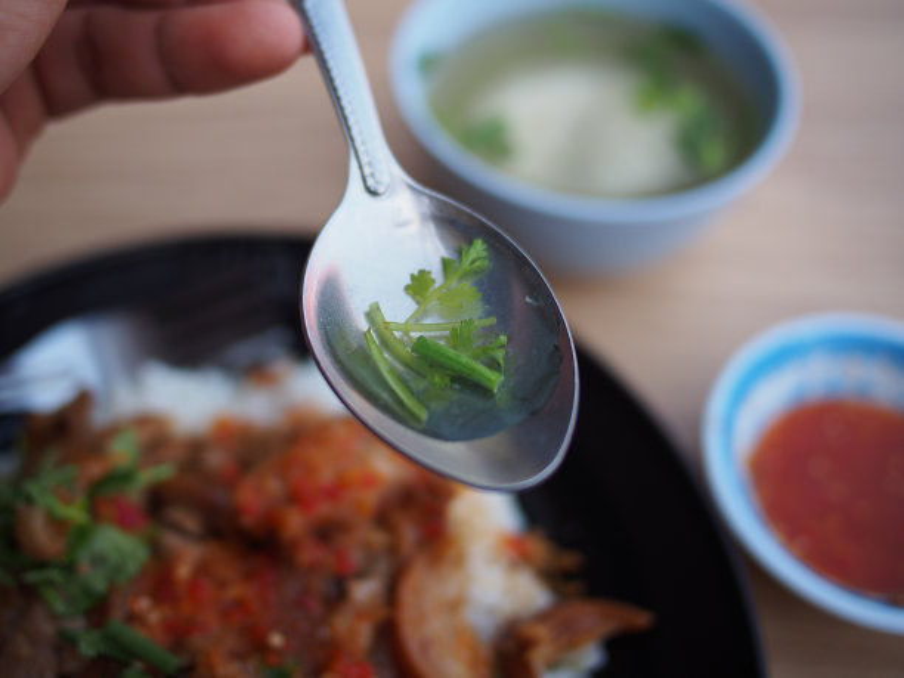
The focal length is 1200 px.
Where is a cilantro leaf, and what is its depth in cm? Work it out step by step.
Location: (454, 322)
Opposite edges: (402, 405), (485, 242)
Size in the image = sqrt((485 - 402)**2 + (405 - 242)**2) = 183 px
Real size ~ 2.7 cm
Distance = focal length * real size / size in the image = 1200 * 2.7 / 183 = 17.7 cm
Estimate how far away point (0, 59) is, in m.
0.171
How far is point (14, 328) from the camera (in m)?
0.245
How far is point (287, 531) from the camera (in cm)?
22.6
